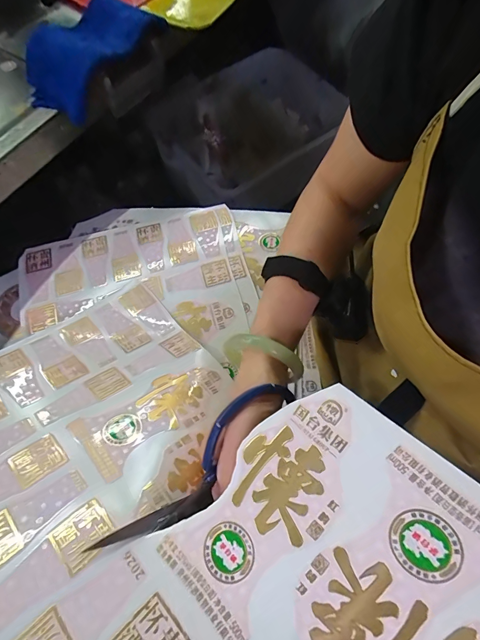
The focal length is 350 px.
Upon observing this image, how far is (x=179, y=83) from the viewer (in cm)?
114.4

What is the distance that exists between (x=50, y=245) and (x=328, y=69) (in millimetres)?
1118

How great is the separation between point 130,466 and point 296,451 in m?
0.14

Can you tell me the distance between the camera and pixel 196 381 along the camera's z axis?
363 mm

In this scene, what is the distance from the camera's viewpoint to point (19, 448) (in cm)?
28.2

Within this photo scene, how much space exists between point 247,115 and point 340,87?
321mm

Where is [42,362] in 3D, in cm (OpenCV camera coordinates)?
(-21.0, 4.6, 36.4)

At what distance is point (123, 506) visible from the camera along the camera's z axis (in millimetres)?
254

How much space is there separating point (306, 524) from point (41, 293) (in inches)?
16.89

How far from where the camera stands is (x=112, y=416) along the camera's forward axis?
313 mm

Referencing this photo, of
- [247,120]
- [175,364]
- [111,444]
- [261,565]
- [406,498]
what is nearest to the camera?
[406,498]

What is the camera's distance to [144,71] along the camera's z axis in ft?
1.51

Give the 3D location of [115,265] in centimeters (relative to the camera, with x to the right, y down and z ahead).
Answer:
(-17.2, -7.4, 47.5)

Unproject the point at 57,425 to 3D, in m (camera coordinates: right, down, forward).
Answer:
(-0.162, 0.093, 0.300)

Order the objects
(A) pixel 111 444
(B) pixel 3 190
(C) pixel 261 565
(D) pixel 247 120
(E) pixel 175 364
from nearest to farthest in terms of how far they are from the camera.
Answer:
(C) pixel 261 565
(A) pixel 111 444
(E) pixel 175 364
(B) pixel 3 190
(D) pixel 247 120

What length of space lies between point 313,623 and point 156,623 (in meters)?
0.09

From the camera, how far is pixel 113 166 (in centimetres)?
117.6

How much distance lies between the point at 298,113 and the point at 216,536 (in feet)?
4.55

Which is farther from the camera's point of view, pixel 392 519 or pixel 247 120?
pixel 247 120

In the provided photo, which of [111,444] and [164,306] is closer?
[111,444]

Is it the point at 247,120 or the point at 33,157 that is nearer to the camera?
the point at 33,157

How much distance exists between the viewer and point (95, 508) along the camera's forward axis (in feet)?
0.81

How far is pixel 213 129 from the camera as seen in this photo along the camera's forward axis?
1.20m
